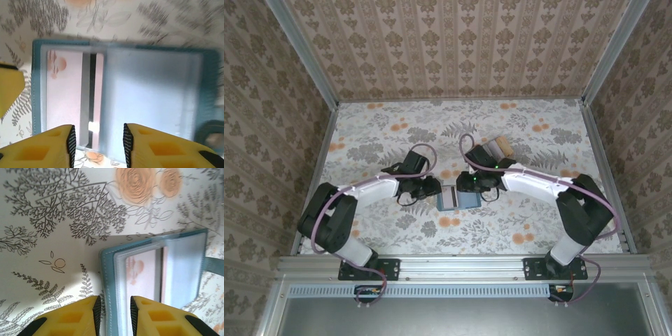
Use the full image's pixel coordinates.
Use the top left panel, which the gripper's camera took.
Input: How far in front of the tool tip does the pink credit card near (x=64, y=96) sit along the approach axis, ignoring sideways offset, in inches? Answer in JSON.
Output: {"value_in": 2.7}
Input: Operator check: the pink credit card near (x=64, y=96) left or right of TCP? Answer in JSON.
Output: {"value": "left"}
